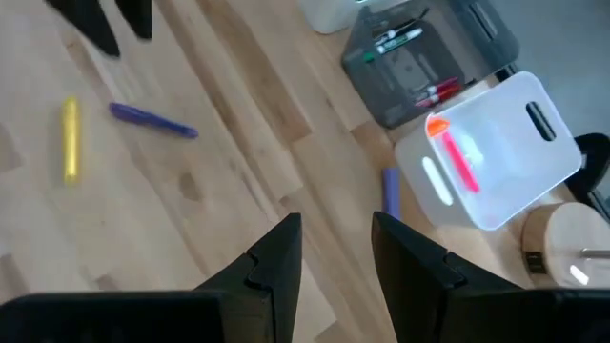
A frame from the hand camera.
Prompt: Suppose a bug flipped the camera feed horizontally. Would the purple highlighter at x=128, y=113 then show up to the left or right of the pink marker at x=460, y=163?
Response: right

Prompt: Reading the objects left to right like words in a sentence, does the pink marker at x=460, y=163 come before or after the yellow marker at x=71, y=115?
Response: after

